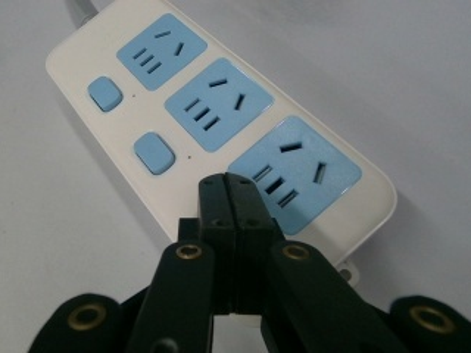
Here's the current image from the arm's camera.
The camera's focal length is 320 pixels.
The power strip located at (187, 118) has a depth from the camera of 0.131 m.
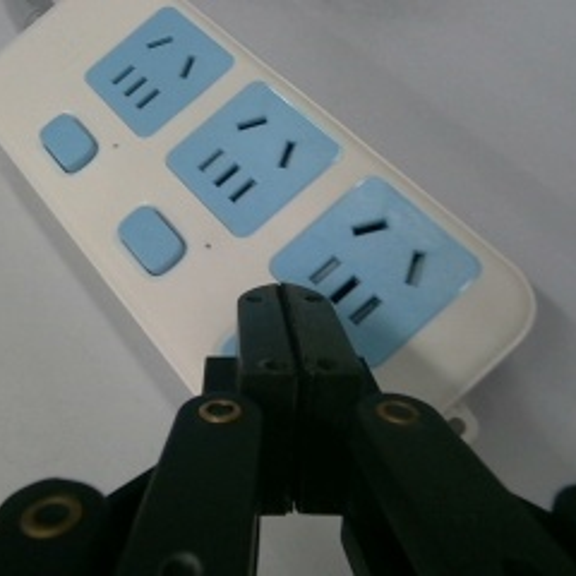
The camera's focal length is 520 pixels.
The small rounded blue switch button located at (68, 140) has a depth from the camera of 0.145 m.
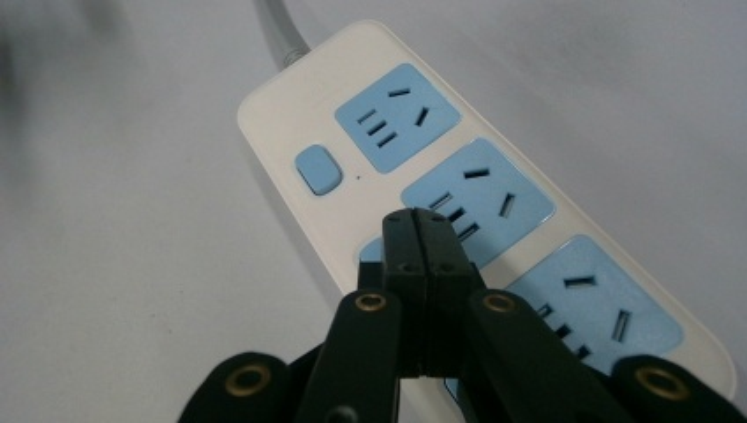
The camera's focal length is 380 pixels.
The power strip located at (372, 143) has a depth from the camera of 0.131 m.
